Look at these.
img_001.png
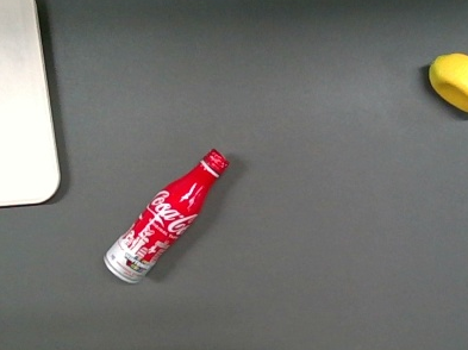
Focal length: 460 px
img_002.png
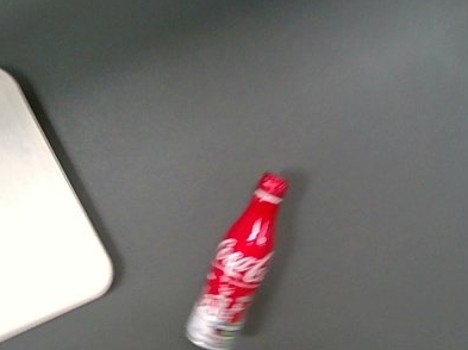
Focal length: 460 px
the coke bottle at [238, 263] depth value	432 millimeters.
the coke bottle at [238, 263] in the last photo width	52 millimeters.
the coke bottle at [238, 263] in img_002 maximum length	189 millimeters.
